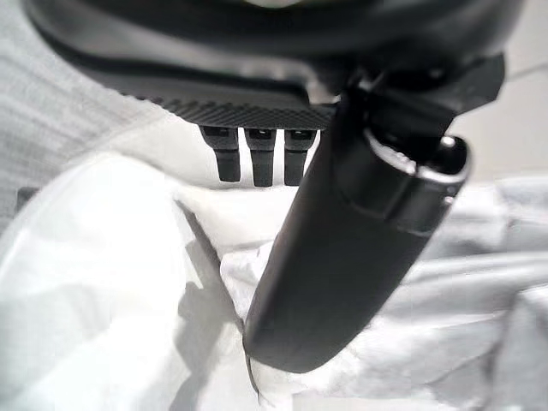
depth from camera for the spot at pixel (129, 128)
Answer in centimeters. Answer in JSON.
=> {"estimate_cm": 37.1}
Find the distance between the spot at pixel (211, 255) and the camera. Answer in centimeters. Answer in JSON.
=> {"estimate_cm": 35.8}
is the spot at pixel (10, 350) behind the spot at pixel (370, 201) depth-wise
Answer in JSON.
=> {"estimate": true}
